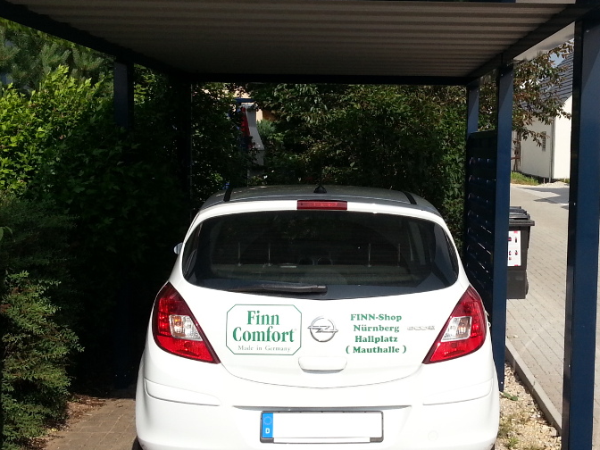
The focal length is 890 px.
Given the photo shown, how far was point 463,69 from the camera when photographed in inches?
305

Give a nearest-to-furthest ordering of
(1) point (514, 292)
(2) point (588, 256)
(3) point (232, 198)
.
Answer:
(2) point (588, 256)
(3) point (232, 198)
(1) point (514, 292)

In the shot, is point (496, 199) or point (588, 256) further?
point (496, 199)

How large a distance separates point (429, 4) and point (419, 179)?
540 cm

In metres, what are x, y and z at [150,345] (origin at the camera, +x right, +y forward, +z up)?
(-0.71, 4.34, -0.57)

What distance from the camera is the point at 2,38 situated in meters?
9.68

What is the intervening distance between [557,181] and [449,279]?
33592 mm

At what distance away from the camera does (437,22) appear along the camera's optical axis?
518 centimetres

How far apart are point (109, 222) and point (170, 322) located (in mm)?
2115

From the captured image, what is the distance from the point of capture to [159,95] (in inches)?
330

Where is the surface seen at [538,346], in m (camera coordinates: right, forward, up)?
(2.11, 7.83, -1.08)

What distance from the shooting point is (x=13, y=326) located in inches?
201

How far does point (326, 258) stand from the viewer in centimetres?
448

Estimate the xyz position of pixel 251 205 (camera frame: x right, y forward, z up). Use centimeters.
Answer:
(-24, 454, 10)

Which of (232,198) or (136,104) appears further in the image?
(136,104)

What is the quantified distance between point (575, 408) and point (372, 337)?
3.35ft

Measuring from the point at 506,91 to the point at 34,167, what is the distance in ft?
11.6

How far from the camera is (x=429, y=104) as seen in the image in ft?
34.9

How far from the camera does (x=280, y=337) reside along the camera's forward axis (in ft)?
13.4

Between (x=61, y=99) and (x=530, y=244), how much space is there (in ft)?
32.4

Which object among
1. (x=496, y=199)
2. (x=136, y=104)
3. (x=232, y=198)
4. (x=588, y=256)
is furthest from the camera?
(x=136, y=104)

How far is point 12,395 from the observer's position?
5.14 metres
